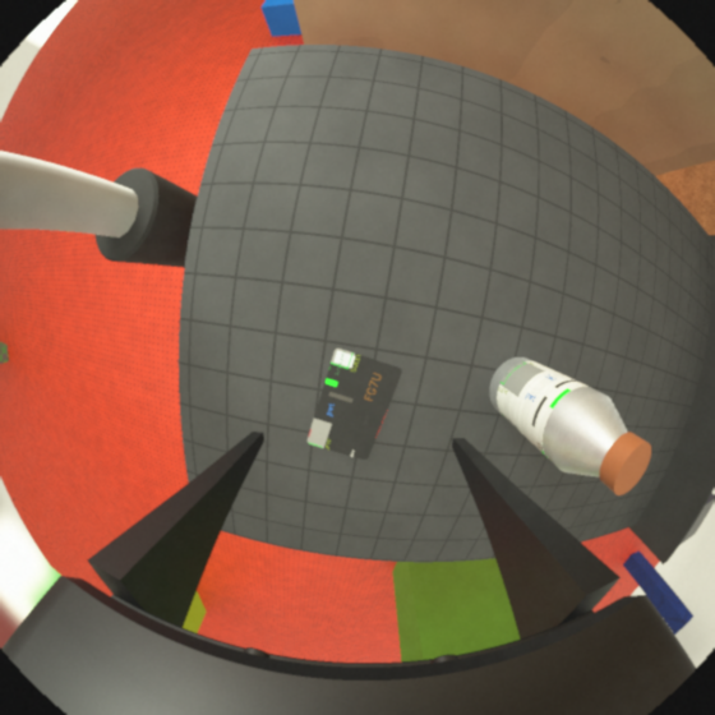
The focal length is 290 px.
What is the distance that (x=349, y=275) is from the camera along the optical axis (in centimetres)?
20.3

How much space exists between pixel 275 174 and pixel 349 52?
151 millimetres

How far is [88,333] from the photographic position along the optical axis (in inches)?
36.50

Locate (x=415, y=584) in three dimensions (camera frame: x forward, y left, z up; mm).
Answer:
(885, -234, -913)

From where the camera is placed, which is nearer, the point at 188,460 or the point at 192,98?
the point at 188,460

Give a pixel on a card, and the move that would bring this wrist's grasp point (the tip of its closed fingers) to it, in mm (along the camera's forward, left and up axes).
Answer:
(353, 404), offset (72, 4, 9)

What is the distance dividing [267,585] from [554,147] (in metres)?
1.987

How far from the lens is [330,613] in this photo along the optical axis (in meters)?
1.299

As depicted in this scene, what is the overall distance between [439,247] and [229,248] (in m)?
0.163

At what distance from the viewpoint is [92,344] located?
93.8 cm

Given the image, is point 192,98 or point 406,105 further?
point 192,98

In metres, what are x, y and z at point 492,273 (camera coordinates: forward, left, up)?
(0.201, -0.106, 0.066)

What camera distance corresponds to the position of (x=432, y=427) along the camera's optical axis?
0.750 ft

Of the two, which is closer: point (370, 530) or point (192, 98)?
point (370, 530)

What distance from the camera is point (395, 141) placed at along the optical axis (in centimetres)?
17.9

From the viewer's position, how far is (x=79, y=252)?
84.1 cm

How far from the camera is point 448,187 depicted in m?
0.187

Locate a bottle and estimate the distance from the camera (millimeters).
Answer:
(570,423), 121 millimeters

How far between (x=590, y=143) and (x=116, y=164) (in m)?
1.606
